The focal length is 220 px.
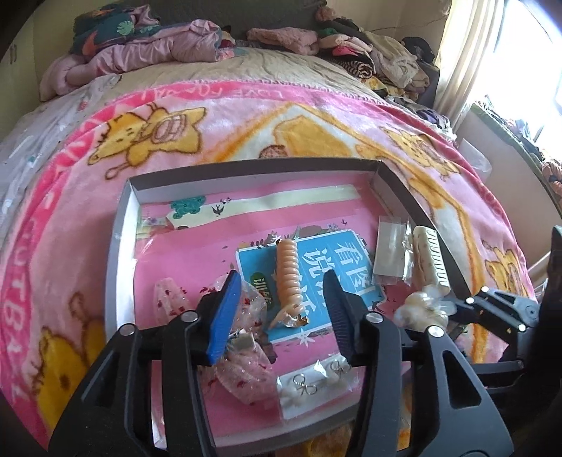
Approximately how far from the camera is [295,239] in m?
0.202

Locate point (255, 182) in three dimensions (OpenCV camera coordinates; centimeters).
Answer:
(-2.7, -4.4, 22.5)

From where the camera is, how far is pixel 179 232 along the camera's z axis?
184mm

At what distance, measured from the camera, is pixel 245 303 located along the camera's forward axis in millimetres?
132

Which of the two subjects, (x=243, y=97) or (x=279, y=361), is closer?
(x=279, y=361)

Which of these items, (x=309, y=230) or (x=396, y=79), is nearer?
(x=309, y=230)

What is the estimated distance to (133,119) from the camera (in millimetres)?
301

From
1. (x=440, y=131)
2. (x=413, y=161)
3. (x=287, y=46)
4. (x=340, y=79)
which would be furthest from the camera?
(x=287, y=46)

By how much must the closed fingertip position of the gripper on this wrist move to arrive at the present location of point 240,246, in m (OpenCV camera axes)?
(-0.035, -0.015, 0.057)

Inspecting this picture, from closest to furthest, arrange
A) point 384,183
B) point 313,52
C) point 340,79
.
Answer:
point 384,183 → point 340,79 → point 313,52

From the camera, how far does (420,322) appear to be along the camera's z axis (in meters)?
0.116

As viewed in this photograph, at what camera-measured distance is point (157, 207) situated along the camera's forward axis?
0.196 m

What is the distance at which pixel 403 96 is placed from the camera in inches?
48.95

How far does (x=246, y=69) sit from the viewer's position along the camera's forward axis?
2.186 ft

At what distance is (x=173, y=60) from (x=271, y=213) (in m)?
1.070

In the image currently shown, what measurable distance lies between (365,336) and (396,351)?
0.63 inches

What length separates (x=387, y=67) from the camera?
3.623ft

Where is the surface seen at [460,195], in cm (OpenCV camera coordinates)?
(37.2, -5.9, 33.0)

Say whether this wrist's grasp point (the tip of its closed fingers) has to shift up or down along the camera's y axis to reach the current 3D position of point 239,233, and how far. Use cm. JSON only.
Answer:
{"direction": "up", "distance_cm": 2.7}

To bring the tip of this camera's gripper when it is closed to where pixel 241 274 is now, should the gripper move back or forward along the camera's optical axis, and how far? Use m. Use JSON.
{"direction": "forward", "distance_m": 0.040}

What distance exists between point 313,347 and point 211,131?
311mm

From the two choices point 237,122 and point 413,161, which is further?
point 413,161

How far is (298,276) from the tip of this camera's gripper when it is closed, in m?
0.047

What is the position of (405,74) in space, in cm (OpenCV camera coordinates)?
(89.8, -107.6, 108.4)

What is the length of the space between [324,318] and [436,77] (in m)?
1.955

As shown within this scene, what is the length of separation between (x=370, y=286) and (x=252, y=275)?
108 mm

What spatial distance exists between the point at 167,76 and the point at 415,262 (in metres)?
0.873
